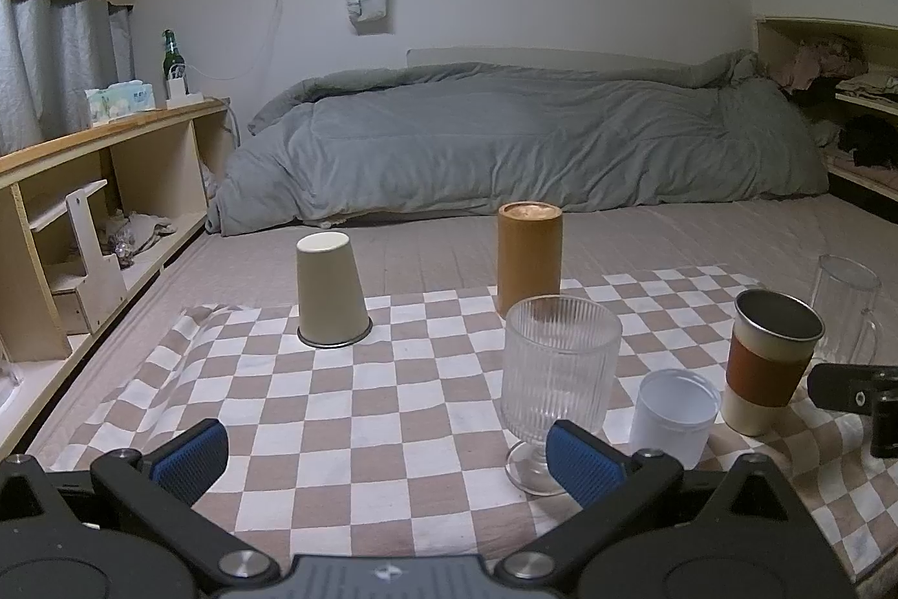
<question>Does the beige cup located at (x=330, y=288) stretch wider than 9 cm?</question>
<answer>no</answer>
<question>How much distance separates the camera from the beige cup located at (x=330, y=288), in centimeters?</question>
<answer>That's 49.5 cm.</answer>
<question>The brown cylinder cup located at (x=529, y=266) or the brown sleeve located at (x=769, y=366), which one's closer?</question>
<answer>The brown sleeve, it seems.</answer>
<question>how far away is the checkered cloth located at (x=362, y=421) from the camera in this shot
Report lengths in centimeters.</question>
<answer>40.0 cm from the camera.</answer>
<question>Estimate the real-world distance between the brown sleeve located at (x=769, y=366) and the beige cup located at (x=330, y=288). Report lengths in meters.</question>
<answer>Approximately 0.414 m.</answer>
